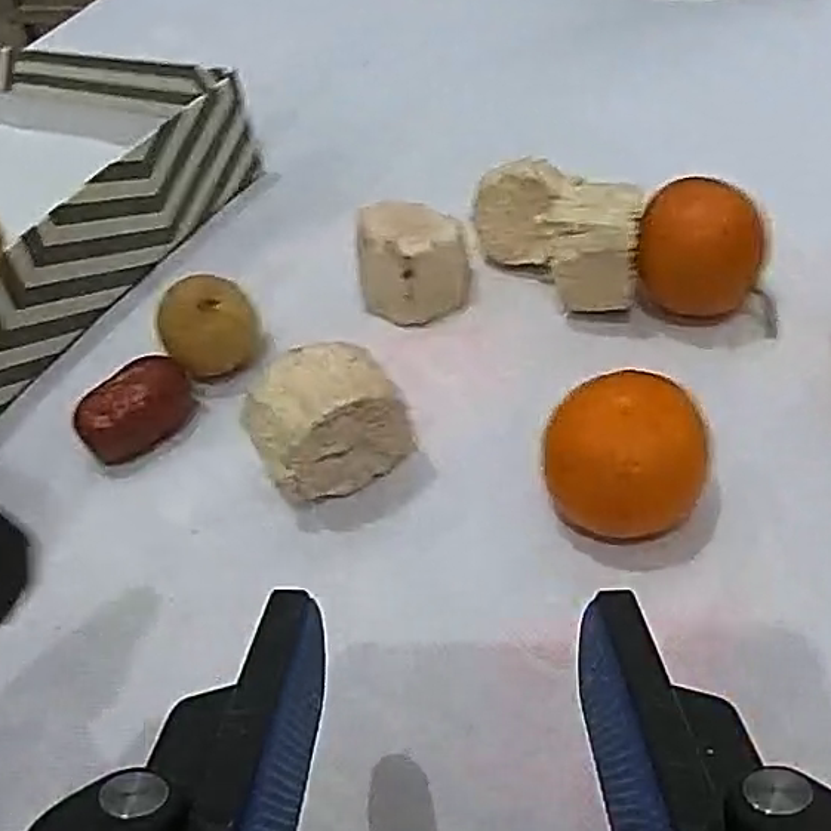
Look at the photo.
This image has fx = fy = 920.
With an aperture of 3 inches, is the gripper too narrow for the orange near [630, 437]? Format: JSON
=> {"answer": false}
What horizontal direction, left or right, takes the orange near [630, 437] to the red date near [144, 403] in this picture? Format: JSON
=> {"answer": "left"}
